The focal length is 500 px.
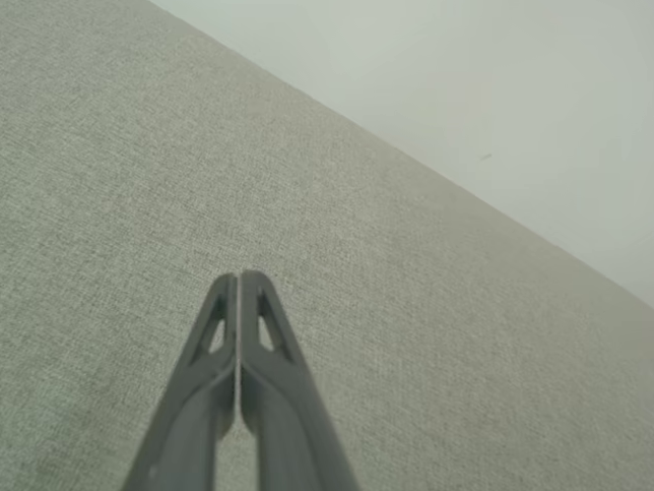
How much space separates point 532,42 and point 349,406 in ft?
1.74

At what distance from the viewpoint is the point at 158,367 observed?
0.546 ft

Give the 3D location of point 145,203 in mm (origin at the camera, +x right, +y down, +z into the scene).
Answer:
(-82, -19, 213)

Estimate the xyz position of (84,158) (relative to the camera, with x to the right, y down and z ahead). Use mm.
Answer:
(-110, -41, 211)

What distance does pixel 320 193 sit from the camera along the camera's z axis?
0.30 metres

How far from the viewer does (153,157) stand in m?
0.24

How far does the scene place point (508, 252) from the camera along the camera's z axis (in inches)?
16.08

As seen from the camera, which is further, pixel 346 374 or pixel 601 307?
pixel 601 307

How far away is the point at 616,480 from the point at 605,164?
490mm

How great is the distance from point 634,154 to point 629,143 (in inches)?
0.63

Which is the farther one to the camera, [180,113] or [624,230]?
[624,230]

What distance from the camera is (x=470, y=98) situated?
62.9 cm

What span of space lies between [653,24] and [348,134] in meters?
0.39

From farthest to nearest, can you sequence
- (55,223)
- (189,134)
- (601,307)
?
(601,307), (189,134), (55,223)

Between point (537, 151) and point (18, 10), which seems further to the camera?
point (537, 151)

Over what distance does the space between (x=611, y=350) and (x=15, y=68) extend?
0.42m

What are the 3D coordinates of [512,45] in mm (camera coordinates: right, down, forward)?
(200, -220, 597)

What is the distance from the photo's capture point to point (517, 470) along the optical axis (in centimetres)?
23.7

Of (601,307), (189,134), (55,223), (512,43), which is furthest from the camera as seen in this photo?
(512,43)

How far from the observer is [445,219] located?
0.39m

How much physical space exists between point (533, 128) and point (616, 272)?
0.854 ft

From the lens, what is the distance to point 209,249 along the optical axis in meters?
0.22

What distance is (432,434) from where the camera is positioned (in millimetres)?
220
